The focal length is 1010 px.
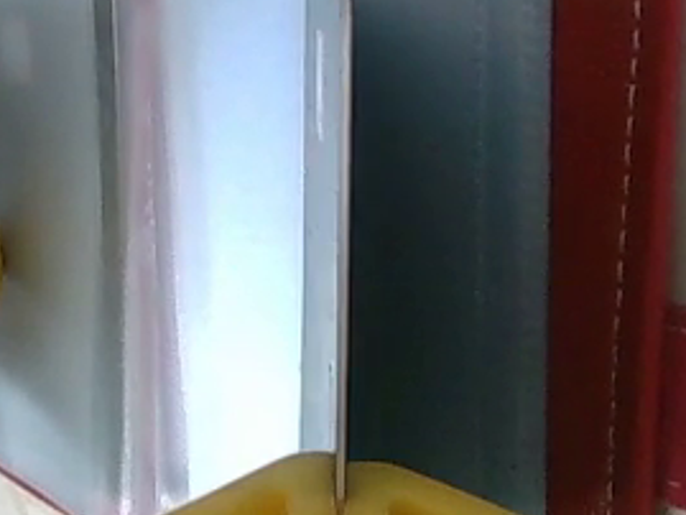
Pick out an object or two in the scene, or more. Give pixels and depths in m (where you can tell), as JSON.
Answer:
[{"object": "card", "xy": [330, 225]}, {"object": "open wallet", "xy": [623, 172], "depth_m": 0.105}]

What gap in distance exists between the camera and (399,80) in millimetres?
118

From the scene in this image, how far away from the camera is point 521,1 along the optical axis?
0.349 feet

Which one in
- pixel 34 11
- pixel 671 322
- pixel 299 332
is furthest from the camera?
pixel 34 11

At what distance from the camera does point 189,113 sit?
0.473 feet

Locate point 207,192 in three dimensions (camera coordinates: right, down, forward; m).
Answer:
(-0.019, -0.010, 0.145)

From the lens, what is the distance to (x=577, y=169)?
0.355ft

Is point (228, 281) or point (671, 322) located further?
point (228, 281)

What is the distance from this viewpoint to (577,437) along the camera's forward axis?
0.375 feet

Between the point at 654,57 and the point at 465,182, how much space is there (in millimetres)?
25

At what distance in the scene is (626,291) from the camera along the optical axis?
0.353 ft

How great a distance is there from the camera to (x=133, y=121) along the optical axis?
0.153 meters

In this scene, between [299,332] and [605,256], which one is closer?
[605,256]

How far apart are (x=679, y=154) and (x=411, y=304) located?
3.6 cm

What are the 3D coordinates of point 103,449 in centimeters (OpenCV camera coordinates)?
(-4.0, 3.2, 17.4)

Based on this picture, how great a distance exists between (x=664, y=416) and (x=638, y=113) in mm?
32

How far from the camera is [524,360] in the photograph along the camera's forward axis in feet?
0.378
